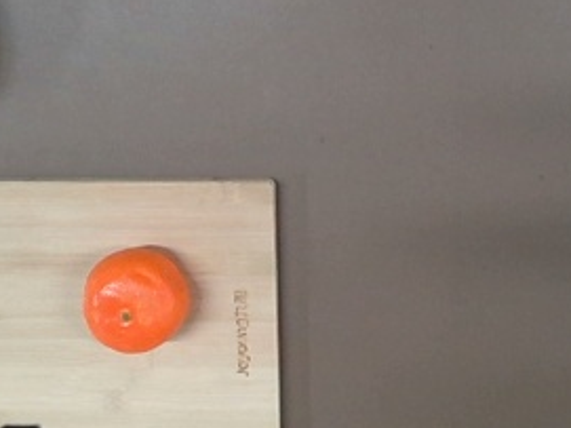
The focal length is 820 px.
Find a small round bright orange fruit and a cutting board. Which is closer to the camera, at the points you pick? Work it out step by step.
Small round bright orange fruit: at (135, 296), depth ≈ 57.2 cm
Cutting board: at (184, 407), depth ≈ 64.3 cm
Comparison: 57.2 < 64.3
Closer: small round bright orange fruit
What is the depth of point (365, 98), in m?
0.61
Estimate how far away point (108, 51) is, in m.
0.61
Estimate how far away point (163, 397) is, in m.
0.64
